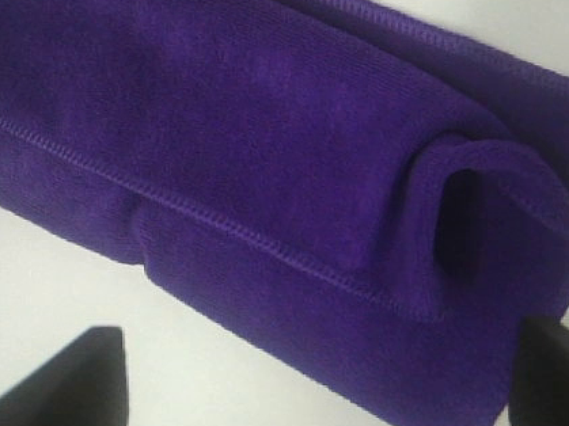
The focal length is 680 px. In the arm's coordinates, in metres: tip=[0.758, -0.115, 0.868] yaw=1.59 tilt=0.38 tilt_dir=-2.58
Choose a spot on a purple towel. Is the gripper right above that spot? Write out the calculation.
Purple towel: at (219, 124)
Going straight down, the gripper lands at: (377, 268)
Offset right in the picture ≈ -0.060 m
Offset up in the picture ≈ 0.052 m
Picture right, in the arm's axes = (cos(yaw), sin(yaw)) = (cos(1.59), sin(1.59)) = (-0.019, 1.000)
Picture up, in the arm's axes = (-sin(yaw), cos(yaw)) = (-1.000, -0.019)
Move = offset right × picture right + offset up × picture up = -0.060 × (-0.019, 1.000) + 0.052 × (-1.000, -0.019) = (-0.051, -0.061) m
Goal = tip + move = (0.758, -0.115) + (-0.051, -0.061) = (0.707, -0.176) m
Length of the move = √((-0.051)² + (-0.061)²) = 0.080 m
Lined up (within 0.02 m)? 0.080 ≥ 0.02, so no
